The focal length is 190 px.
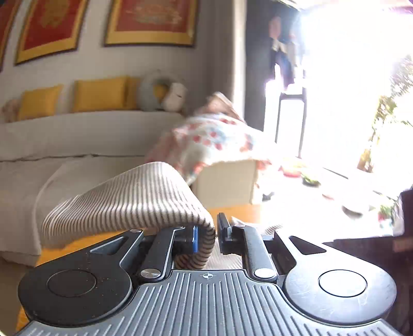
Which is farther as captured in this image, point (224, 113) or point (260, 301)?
point (224, 113)

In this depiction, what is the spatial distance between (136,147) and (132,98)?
1.186 ft

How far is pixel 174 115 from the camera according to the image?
1.186 metres

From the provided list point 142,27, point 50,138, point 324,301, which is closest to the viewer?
point 324,301

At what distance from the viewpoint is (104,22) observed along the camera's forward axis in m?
1.018

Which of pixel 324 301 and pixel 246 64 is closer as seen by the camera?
pixel 324 301

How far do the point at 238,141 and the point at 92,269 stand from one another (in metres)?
0.604

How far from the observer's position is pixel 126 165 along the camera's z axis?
2.879 feet

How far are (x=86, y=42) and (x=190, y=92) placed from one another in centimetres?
97.5

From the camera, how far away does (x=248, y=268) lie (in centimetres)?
6.6

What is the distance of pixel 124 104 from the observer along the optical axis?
1.187 metres

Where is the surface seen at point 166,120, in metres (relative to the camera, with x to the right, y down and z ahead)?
(-0.255, -0.321, 1.179)

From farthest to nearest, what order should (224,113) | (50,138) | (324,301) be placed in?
1. (50,138)
2. (224,113)
3. (324,301)

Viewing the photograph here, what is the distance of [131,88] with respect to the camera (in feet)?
3.896

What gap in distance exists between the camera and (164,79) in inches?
44.56

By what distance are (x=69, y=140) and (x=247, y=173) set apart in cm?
112.3

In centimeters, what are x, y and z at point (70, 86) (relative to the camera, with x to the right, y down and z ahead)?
(-103.1, -63.5, 109.3)

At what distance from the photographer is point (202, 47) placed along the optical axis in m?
1.261

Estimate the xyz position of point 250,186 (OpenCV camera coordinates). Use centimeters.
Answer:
(15.9, 5.6, 68.7)

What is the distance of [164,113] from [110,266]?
3.942ft

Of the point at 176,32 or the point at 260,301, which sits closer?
the point at 260,301

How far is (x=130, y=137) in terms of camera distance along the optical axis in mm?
1135

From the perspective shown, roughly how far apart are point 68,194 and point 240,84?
1.104m
